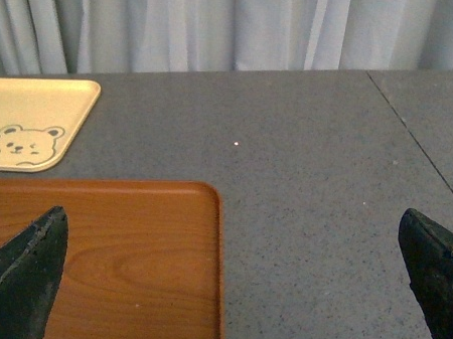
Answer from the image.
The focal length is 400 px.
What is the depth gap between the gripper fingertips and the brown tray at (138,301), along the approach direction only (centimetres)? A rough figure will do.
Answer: 15 centimeters
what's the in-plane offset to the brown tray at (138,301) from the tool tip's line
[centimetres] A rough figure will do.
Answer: left: 6 centimeters; down: 23 centimeters
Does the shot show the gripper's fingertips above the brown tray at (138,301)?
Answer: yes
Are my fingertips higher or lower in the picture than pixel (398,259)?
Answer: higher
